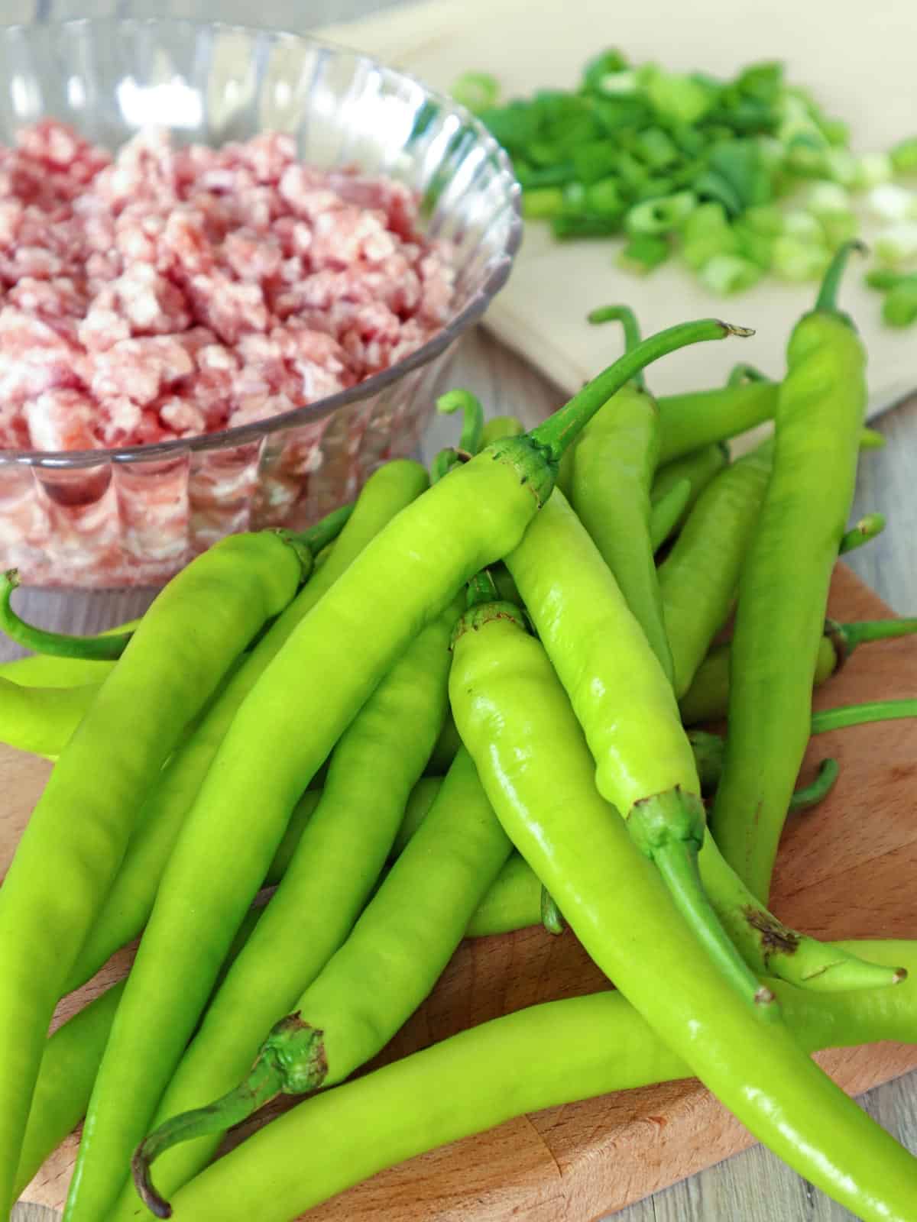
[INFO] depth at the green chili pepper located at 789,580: 0.43 metres
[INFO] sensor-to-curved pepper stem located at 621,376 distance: 0.39 metres
